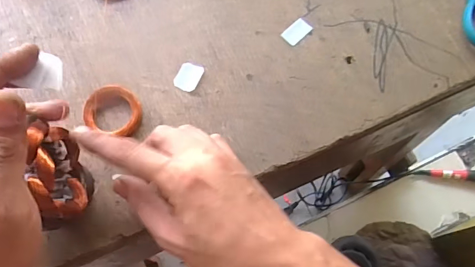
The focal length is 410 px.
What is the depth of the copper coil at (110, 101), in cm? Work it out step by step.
Opposite edges: (83, 111), (142, 111)
Physical size: about 4.8 cm
Size in the image = 142 - 83 = 59 px
Distance = focal length * physical size / size in the image = 410 * 4.8 / 59 = 33.4 cm
